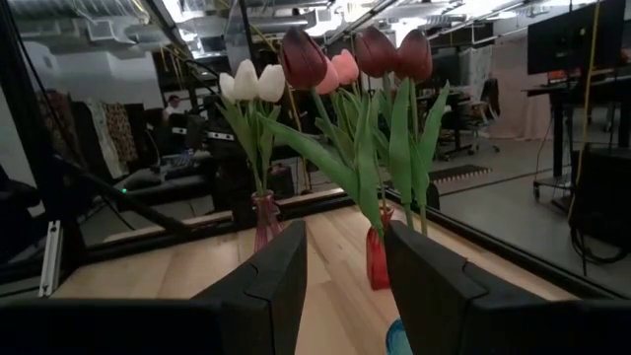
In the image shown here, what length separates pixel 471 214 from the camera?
2689mm

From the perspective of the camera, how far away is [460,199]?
3.048 metres

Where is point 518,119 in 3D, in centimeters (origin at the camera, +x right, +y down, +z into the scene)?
(295.7, -87.5, 470.4)

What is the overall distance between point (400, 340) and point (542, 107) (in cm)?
537.9

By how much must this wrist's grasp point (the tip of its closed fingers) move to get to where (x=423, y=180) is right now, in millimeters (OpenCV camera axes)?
(75, -17, 153)

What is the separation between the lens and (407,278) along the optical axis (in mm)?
85

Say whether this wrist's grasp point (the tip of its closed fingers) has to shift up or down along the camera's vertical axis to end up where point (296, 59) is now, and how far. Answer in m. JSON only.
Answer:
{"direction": "up", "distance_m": 0.104}

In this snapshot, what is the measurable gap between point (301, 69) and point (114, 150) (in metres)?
5.529

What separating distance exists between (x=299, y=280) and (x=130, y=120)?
5.615m

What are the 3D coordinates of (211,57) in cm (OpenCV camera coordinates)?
(-167.9, -189.5, 497.7)

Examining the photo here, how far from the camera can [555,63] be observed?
2.428 metres

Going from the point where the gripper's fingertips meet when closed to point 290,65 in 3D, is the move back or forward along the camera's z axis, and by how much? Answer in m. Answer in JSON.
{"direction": "forward", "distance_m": 0.122}

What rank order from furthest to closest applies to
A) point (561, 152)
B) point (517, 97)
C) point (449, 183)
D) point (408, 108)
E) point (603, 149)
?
point (517, 97)
point (449, 183)
point (561, 152)
point (603, 149)
point (408, 108)

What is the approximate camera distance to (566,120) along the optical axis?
2.834m

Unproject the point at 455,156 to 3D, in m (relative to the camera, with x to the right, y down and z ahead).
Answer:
(1.991, -0.326, 4.625)

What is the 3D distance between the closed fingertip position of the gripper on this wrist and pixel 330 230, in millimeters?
569

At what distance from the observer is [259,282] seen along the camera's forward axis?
2.47 inches

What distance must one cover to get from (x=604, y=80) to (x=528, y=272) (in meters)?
2.646

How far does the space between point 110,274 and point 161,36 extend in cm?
518.5

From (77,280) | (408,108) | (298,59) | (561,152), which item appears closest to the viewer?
(298,59)

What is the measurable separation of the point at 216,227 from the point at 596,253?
87.19 inches

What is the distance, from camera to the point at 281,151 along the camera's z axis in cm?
114.3

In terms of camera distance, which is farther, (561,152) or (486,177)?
(486,177)

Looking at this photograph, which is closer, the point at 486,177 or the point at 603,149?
the point at 603,149

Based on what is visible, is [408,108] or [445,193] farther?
[445,193]

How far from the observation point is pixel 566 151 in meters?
3.007

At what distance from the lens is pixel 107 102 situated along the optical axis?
4.711 meters
